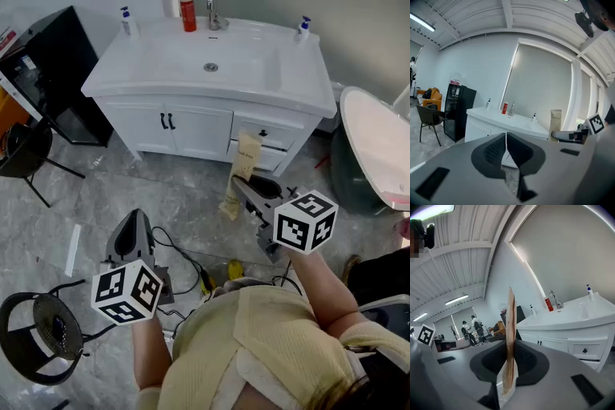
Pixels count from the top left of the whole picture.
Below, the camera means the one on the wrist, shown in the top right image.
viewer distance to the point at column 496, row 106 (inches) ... 43.1
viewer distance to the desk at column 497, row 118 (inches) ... 27.2
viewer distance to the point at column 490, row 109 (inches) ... 41.3
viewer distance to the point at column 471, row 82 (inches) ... 43.5
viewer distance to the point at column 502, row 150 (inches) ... 3.5
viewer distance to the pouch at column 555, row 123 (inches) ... 7.9
